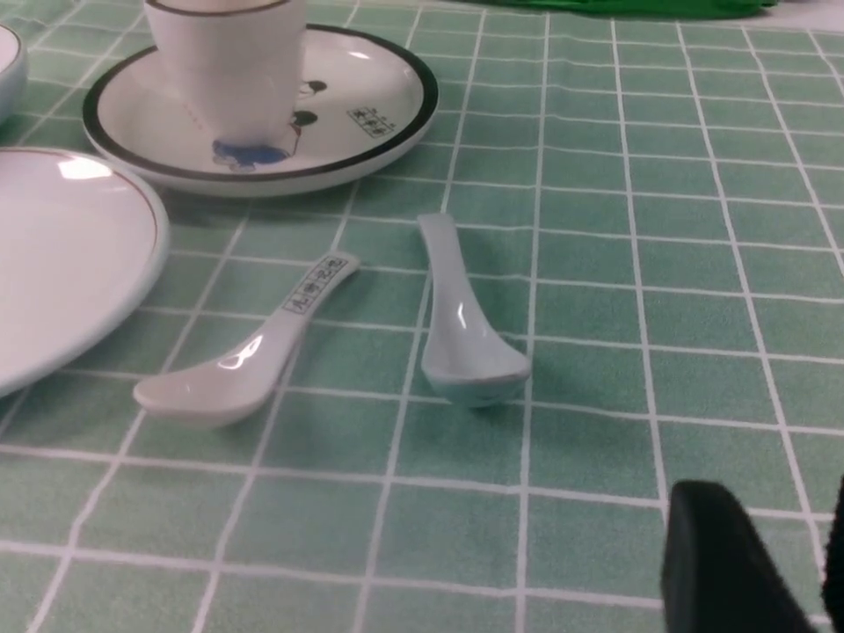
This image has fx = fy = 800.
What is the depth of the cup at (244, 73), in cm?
38.5
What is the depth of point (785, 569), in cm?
25.9
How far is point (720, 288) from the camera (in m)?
0.366
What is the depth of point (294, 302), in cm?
33.6
